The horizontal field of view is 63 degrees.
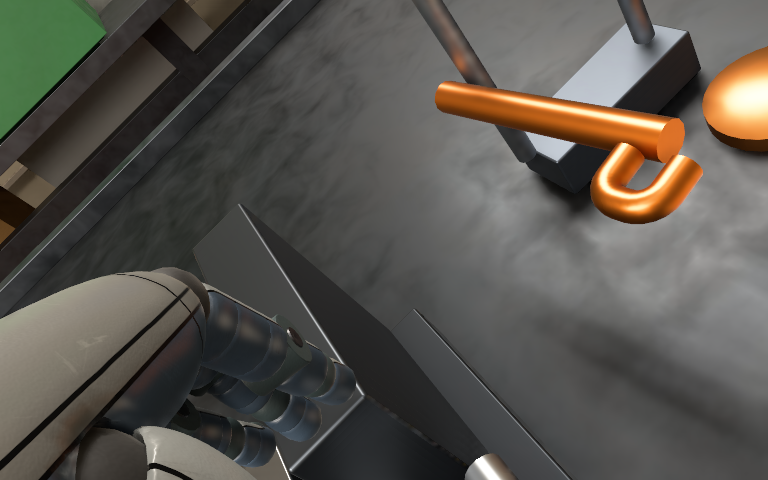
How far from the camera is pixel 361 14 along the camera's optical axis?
36.54 inches

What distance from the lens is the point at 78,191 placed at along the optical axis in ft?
6.884

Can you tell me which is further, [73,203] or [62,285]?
[73,203]

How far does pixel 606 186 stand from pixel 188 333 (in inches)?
9.35

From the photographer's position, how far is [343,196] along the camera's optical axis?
0.675 meters

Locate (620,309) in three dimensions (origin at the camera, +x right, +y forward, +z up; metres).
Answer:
(0.155, 0.410, -0.046)

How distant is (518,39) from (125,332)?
2.073 ft

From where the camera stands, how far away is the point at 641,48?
48.2 cm

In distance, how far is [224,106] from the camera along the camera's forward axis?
3.388 feet

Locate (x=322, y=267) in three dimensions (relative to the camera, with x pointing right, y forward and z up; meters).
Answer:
(-0.061, 0.623, -0.027)

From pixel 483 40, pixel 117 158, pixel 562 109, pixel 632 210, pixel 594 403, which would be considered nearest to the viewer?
pixel 632 210

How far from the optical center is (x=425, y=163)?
62.5cm

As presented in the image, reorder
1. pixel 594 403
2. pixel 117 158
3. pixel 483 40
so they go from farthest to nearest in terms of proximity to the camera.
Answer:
pixel 117 158
pixel 483 40
pixel 594 403

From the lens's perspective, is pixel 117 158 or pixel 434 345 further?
pixel 117 158

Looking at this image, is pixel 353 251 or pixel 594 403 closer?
pixel 594 403

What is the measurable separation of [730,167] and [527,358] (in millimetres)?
189

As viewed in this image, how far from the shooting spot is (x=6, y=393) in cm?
7.0

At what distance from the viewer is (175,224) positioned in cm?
87.8

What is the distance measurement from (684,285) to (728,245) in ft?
0.121

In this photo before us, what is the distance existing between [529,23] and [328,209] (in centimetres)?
29.1

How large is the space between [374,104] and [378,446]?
0.568 metres

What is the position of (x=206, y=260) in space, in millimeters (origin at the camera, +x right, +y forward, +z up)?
(-98, 346, -11)

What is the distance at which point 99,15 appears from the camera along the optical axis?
215.6 centimetres
